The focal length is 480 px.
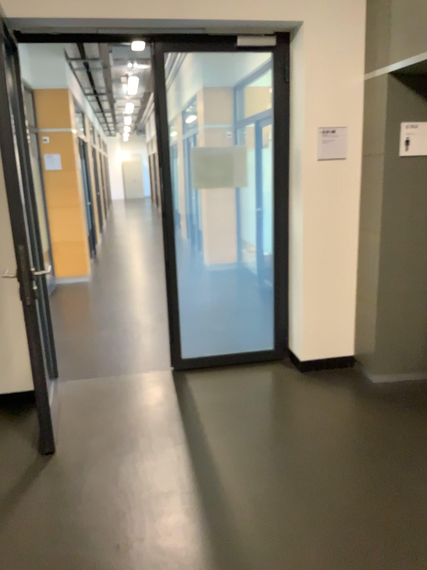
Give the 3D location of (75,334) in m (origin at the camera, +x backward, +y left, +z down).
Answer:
(-4.60, 1.31, 0.53)

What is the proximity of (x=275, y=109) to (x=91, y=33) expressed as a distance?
4.39 ft

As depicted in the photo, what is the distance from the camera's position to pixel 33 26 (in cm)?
287

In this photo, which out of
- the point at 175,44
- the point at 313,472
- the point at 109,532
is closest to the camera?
the point at 109,532

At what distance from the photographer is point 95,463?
2631 mm

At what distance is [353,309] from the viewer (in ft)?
11.9

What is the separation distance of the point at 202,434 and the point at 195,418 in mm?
191

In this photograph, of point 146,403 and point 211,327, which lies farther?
point 211,327

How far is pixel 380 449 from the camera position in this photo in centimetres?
266

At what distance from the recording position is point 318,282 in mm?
3555

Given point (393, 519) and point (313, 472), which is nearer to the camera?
point (393, 519)

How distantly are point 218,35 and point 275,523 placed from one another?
2932 millimetres

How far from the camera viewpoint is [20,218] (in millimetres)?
2490

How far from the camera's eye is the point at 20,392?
11.0 ft

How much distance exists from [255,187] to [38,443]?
89.3 inches

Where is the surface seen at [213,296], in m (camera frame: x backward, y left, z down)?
(-3.71, -0.01, 0.13)

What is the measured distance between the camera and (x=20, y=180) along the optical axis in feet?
7.94

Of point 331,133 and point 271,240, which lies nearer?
point 331,133

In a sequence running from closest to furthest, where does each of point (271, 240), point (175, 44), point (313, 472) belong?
point (313, 472)
point (175, 44)
point (271, 240)

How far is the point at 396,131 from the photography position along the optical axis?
306cm

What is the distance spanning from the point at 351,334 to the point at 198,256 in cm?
132

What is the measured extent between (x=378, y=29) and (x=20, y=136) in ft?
7.55

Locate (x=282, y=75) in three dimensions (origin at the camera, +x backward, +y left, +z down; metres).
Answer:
(-3.36, -0.49, -1.42)
